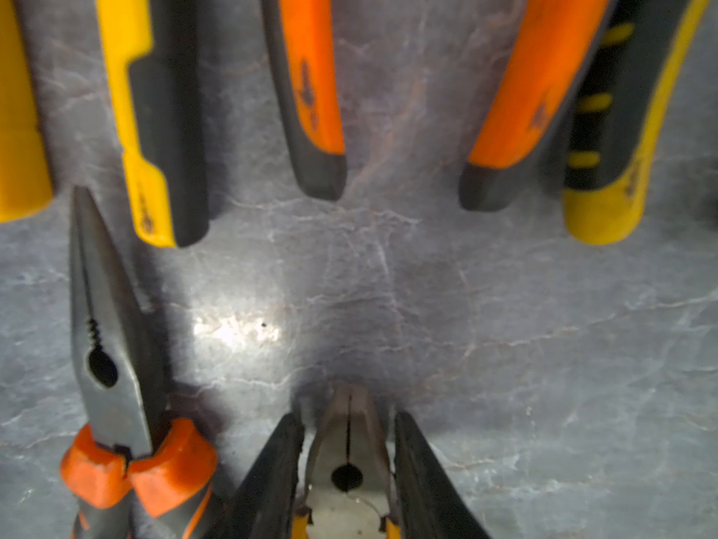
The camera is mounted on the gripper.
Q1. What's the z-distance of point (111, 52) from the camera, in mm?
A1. Approximately 48 millimeters.

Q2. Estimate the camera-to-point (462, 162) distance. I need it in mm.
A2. Approximately 70 millimeters.

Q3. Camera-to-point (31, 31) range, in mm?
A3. Approximately 60 millimeters.

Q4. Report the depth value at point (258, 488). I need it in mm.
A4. Approximately 65 millimeters.

